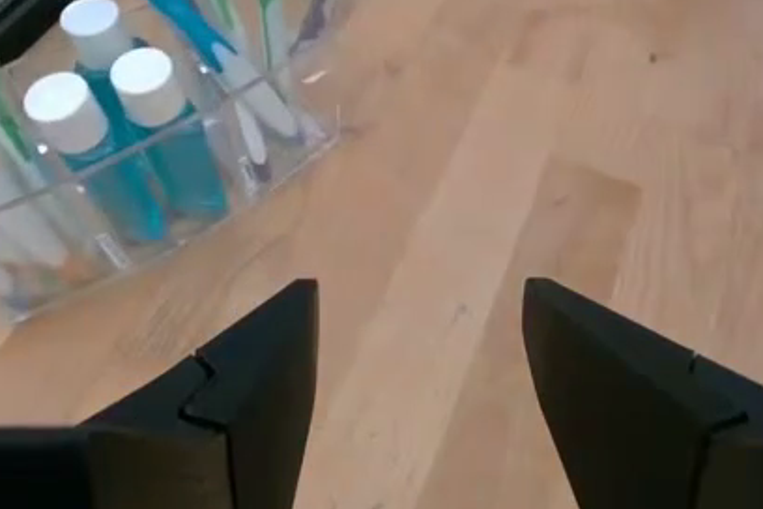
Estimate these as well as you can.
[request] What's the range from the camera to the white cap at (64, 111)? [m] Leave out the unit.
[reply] 0.209
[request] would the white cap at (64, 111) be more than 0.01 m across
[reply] yep
